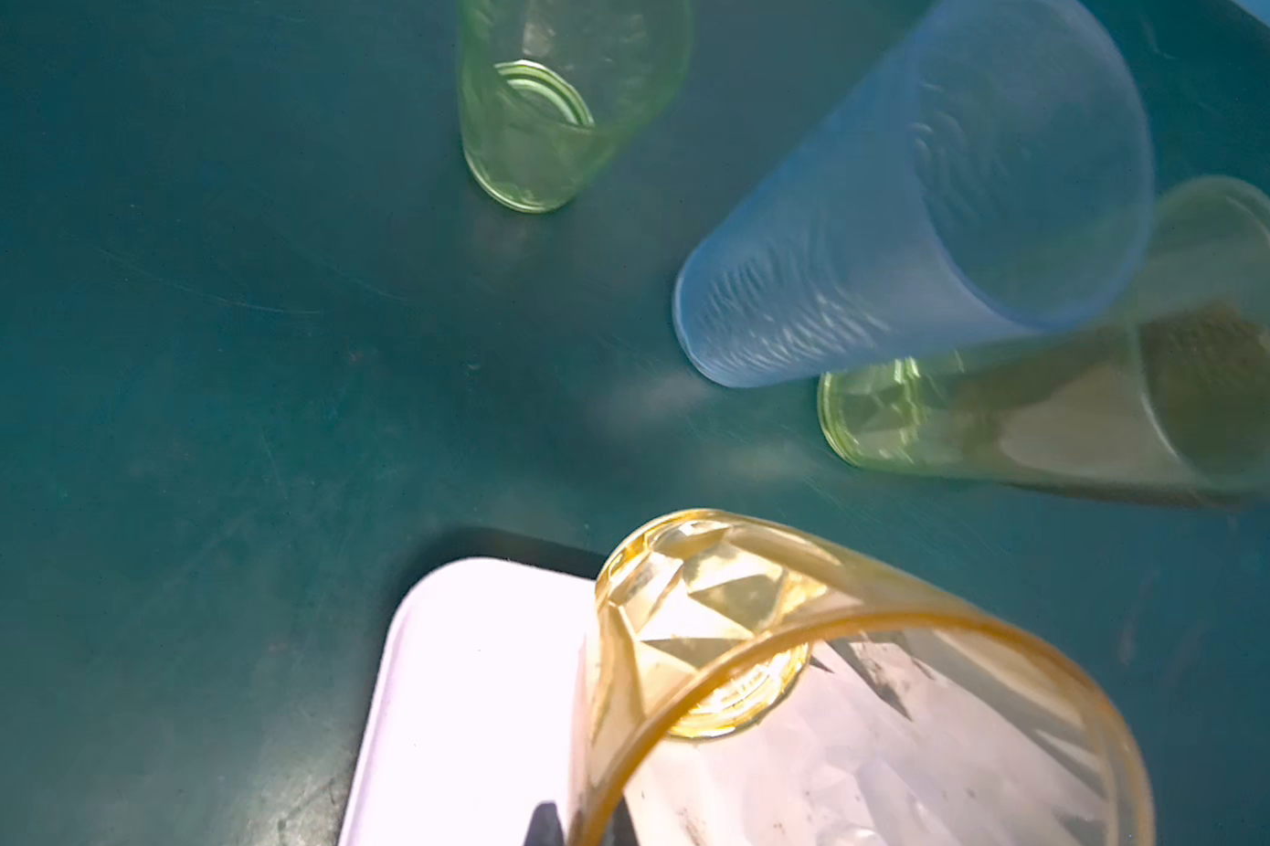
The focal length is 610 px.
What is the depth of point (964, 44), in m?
0.15
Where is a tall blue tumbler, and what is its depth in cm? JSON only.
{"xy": [908, 239], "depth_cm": 14.7}
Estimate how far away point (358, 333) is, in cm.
23.8
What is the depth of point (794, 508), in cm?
29.2
